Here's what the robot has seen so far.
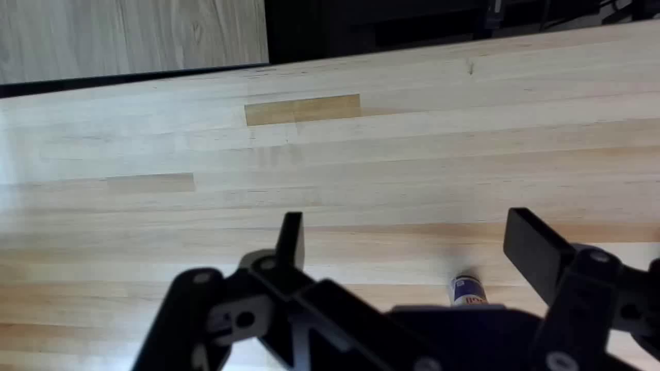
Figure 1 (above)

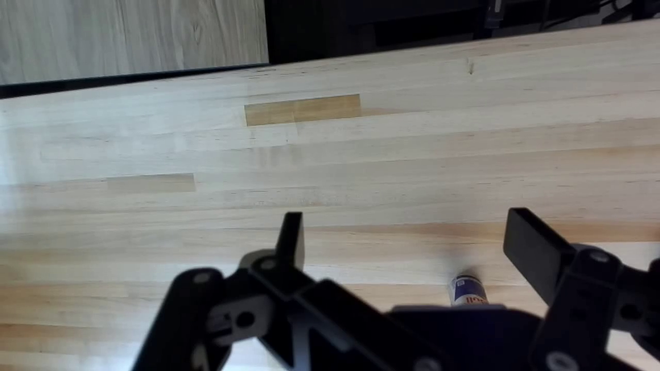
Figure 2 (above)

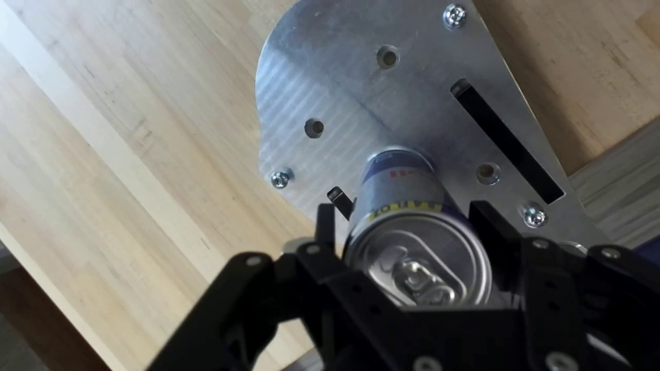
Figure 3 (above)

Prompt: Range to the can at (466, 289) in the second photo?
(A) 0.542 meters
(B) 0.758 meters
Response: A

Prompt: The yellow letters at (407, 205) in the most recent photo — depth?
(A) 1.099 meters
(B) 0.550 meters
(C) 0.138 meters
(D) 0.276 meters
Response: C

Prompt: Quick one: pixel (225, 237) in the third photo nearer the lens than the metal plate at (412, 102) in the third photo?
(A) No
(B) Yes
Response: A

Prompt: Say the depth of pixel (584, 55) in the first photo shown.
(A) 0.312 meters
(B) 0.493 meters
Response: B

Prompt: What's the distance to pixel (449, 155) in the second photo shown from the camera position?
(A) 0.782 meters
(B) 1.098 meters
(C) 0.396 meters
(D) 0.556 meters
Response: D

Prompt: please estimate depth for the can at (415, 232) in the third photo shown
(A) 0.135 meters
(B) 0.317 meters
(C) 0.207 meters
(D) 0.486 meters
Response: A

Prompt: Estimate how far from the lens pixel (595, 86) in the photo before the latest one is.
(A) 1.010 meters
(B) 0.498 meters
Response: B

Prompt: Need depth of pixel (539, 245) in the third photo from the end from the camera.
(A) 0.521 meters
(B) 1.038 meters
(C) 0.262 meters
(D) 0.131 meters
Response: D

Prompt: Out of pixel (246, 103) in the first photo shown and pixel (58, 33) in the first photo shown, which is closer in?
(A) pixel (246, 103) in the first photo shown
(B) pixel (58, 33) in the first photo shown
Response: A

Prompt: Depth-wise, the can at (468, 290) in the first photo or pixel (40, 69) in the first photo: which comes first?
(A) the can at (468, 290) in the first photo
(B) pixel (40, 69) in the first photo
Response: A

